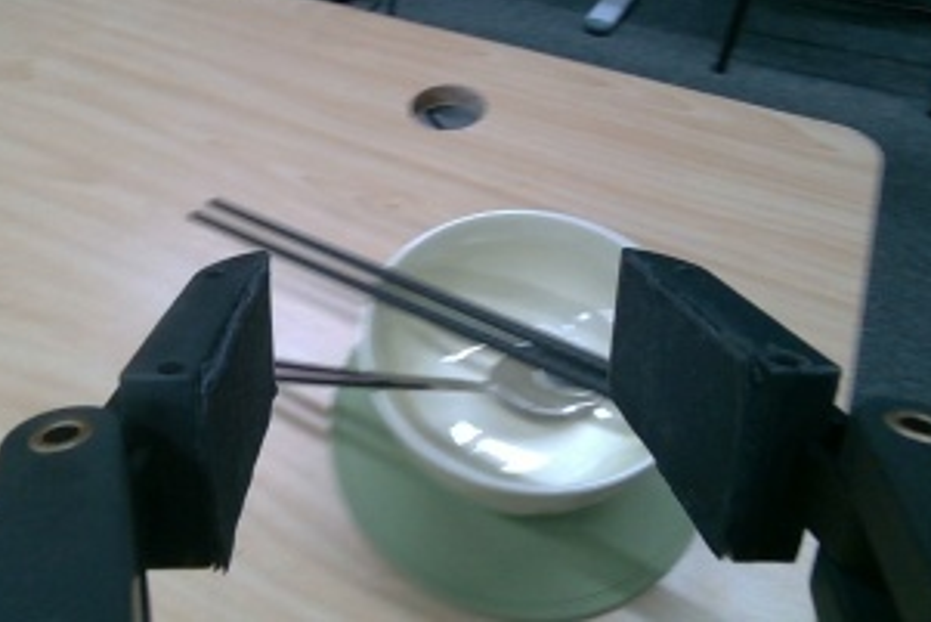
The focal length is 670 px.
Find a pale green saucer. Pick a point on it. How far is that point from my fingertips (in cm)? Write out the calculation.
Where the fingertips would meet: pixel (438, 289), depth ≈ 11.2 cm
Pale green saucer: pixel (558, 567), depth ≈ 25.1 cm
Forward = object depth - fingertip depth = 25.1 - 11.2 = 13.9 cm
Right of the fingertips ≈ 5.6 cm
Down from the fingertips ≈ 11.3 cm
Straight-line distance = √(forward² + right² + down²) = √(13.9² + 5.6² + 11.3²) = 18.8 cm
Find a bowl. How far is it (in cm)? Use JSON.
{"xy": [524, 261], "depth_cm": 28.9}
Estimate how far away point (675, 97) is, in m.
0.44
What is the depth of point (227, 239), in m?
0.38
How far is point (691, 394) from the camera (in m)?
0.08
